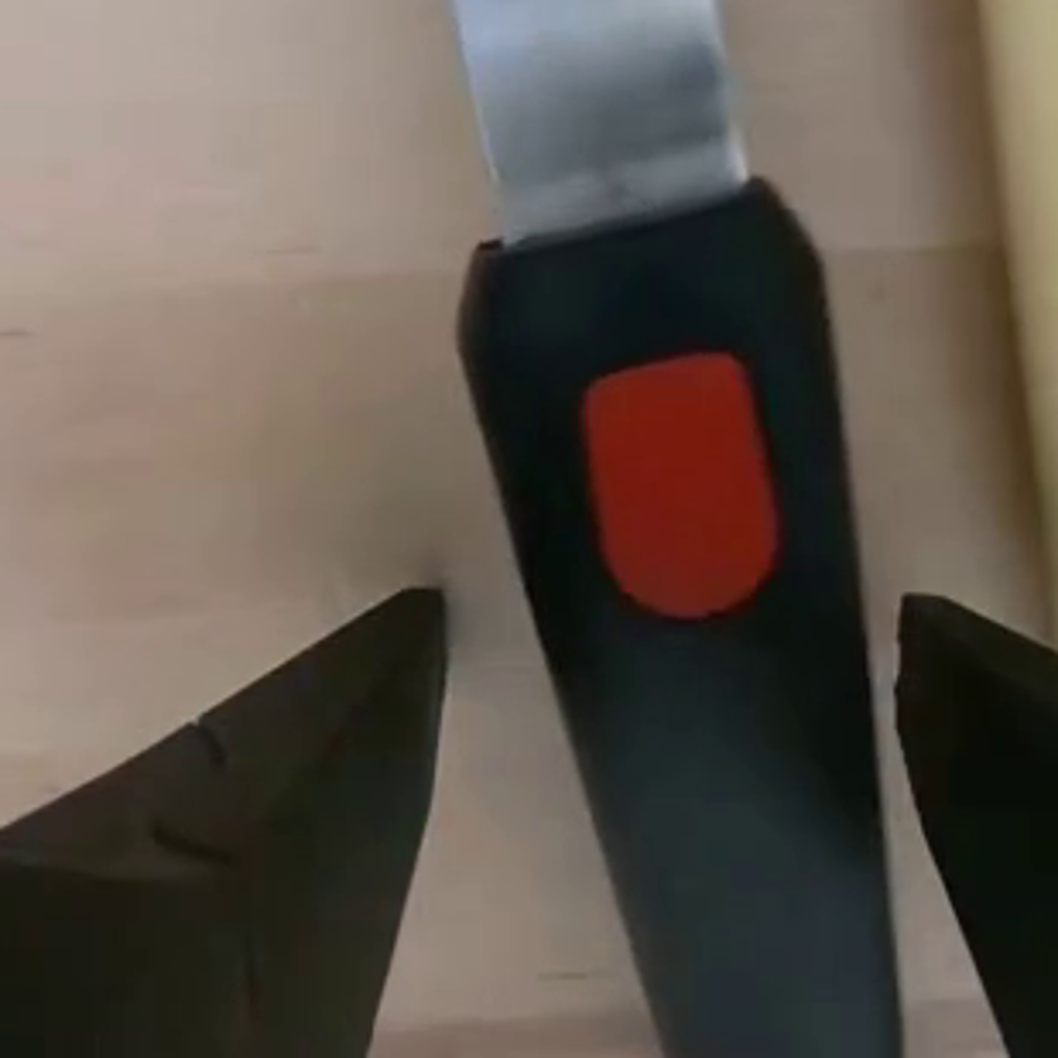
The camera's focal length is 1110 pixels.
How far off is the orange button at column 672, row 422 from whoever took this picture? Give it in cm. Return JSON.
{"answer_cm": 7.8}
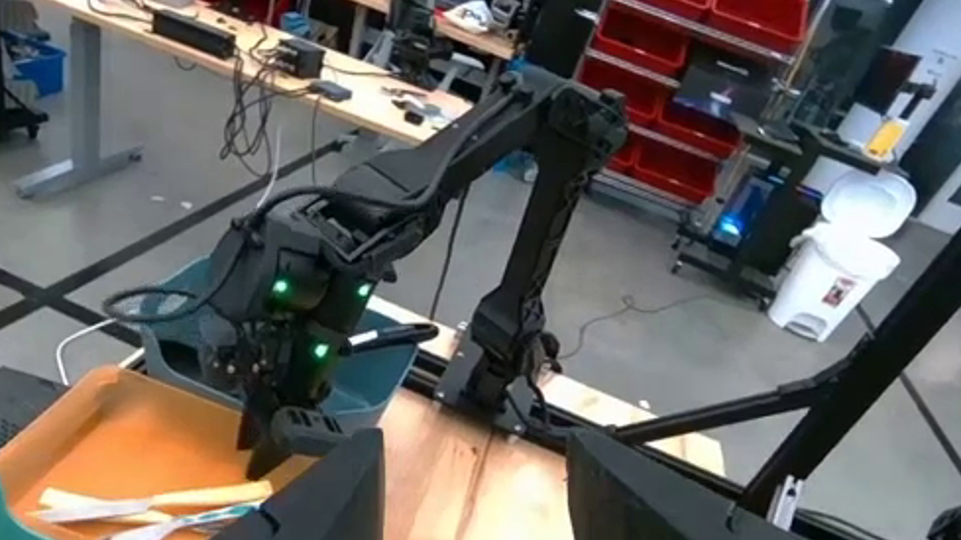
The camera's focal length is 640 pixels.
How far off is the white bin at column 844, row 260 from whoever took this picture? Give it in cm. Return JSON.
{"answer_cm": 341.3}
